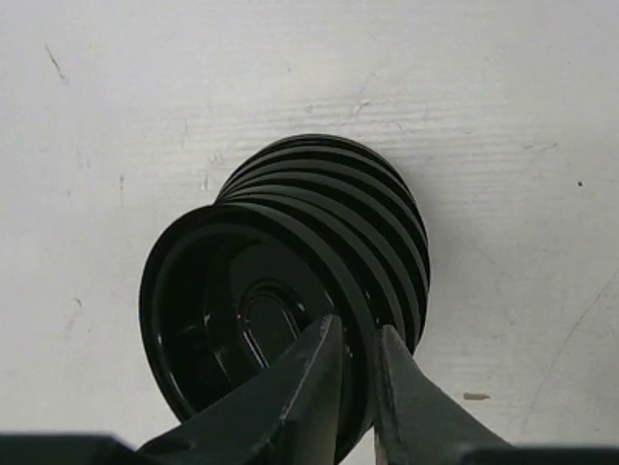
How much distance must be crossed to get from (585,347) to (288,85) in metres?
0.189

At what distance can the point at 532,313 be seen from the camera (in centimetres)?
27.9

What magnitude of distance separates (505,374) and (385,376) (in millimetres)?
203

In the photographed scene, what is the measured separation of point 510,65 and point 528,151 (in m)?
0.041

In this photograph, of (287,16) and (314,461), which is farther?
(287,16)

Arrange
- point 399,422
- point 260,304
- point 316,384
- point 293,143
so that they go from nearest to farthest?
point 399,422
point 316,384
point 260,304
point 293,143

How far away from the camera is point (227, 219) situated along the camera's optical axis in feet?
0.586

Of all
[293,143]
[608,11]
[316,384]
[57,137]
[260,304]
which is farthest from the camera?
[57,137]

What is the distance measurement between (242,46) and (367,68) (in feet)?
0.197

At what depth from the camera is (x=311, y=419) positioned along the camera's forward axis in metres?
0.100

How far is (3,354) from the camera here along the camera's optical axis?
0.327 metres

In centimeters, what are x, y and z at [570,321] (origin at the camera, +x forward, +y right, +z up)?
(27.6, 12.5, -4.2)

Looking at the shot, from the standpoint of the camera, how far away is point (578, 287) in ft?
0.902

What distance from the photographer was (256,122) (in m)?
0.297

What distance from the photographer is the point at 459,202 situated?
282 millimetres

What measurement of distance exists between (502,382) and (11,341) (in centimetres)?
25.1

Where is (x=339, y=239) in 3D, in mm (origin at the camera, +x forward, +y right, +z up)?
(181, 9, -2)

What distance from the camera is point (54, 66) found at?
0.312 metres

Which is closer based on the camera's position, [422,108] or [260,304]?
[260,304]

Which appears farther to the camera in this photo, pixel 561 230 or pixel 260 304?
pixel 561 230

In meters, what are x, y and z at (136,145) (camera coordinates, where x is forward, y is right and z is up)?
(0.308, -0.083, 0.042)

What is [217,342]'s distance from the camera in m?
0.210

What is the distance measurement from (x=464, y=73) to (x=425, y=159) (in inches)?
1.70
